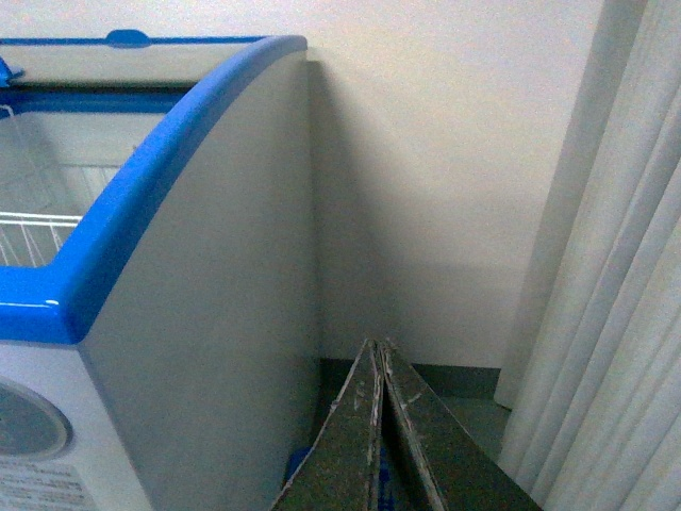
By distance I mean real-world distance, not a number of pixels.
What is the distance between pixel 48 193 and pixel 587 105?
2.785 ft

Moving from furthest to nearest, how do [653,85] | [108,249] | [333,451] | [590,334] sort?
[590,334]
[653,85]
[108,249]
[333,451]

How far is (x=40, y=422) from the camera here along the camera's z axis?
22.5 cm

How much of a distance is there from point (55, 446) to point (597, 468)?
1.954 feet

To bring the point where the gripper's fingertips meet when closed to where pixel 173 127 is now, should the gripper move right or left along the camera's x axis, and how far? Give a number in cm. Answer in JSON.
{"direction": "left", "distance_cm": 11.9}

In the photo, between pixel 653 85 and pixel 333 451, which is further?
pixel 653 85

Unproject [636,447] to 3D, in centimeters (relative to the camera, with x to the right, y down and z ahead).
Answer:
(32.4, 20.5, 45.9)

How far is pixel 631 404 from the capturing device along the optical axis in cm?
47.0

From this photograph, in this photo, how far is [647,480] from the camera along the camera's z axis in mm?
447

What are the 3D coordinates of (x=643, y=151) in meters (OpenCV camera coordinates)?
(0.314, -0.113, 0.436)

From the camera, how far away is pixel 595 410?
1.838 ft

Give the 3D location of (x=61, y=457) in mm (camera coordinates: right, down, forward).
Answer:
(-163, 115, 244)

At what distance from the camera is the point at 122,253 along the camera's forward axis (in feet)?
0.703

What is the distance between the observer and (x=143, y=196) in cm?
23.1

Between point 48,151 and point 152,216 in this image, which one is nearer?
point 152,216

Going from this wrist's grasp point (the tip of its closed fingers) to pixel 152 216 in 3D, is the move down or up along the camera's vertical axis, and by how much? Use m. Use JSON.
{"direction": "up", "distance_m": 0.048}

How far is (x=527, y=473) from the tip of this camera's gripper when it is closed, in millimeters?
807

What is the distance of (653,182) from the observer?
42.5 cm

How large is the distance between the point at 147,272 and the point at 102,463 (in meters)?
0.114

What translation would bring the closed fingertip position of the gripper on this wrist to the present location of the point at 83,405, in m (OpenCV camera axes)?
(-0.138, 0.051, 0.112)

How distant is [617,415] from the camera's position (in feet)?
1.652

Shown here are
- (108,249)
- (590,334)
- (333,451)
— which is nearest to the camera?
(333,451)

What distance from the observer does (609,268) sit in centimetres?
50.0

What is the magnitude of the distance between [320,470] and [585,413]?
26.20 inches

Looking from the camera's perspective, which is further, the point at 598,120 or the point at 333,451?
the point at 598,120

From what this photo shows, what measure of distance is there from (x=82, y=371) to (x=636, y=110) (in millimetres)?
548

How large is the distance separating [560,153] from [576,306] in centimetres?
25.3
